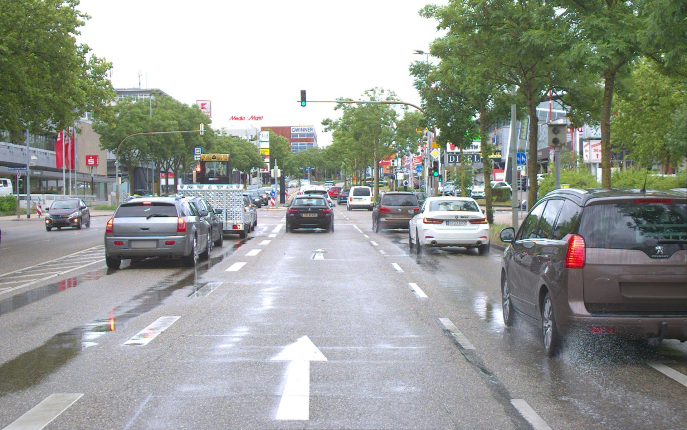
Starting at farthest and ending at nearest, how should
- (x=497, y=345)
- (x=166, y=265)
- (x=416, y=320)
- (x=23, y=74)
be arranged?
(x=23, y=74) > (x=166, y=265) > (x=416, y=320) > (x=497, y=345)

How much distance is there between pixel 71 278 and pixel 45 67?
25.0 metres

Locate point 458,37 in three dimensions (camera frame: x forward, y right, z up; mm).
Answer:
(30671, 2928, 4298)

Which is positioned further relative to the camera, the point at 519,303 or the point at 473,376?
the point at 519,303

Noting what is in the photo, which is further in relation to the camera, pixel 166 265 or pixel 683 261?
pixel 166 265

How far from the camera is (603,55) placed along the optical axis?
2271cm

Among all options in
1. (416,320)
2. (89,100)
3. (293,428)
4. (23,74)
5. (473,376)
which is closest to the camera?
(293,428)

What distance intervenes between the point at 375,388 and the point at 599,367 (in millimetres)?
2048

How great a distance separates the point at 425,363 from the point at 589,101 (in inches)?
961

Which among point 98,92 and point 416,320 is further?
point 98,92

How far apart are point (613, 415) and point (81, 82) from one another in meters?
36.1

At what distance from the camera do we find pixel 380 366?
1122cm

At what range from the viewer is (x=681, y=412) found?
881 cm

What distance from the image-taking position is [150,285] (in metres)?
20.7

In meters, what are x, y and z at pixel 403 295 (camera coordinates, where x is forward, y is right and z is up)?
(18.55, 0.94, -1.27)

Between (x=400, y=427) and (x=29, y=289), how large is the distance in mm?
13064

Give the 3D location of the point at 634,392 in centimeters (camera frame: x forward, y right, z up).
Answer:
(972, 233, -143)

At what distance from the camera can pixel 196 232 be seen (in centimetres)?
2511

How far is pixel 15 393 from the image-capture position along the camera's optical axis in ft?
31.0

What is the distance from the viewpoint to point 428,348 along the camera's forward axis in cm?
1240

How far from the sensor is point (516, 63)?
3040 centimetres

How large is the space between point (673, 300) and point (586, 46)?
43.1 feet

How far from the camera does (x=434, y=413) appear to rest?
28.5 ft
